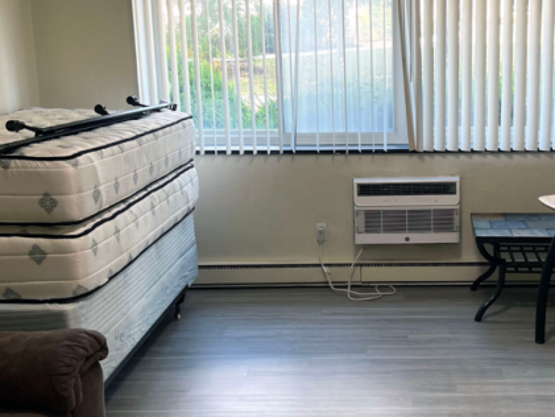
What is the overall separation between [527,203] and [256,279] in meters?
1.69

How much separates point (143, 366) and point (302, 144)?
1.67m

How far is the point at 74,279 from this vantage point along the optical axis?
2.69m

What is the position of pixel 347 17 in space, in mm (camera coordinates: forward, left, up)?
(4356, -398, 1071)

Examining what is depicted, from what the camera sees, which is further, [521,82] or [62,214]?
[521,82]

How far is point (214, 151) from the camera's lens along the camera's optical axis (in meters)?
4.60

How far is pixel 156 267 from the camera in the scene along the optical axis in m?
3.57

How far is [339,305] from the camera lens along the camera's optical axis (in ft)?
14.0

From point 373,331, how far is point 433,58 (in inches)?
63.1

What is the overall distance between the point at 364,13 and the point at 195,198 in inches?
55.0

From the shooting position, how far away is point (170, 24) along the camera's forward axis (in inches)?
175

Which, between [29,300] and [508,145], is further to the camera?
[508,145]

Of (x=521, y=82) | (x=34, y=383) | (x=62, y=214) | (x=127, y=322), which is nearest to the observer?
(x=34, y=383)

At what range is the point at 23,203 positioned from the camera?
2.67 metres

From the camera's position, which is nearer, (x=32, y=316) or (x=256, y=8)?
(x=32, y=316)

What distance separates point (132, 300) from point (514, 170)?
2356 mm

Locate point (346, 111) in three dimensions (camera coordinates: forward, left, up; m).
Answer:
(4.45, -0.40, 0.56)

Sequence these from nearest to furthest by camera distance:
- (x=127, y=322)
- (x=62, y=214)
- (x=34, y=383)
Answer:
(x=34, y=383) → (x=62, y=214) → (x=127, y=322)

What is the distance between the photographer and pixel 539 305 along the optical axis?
11.6 ft

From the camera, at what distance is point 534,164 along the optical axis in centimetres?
434

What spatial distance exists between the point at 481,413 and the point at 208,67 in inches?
101

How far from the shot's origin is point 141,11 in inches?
178

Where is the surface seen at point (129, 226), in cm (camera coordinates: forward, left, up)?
(314, 57, -7)
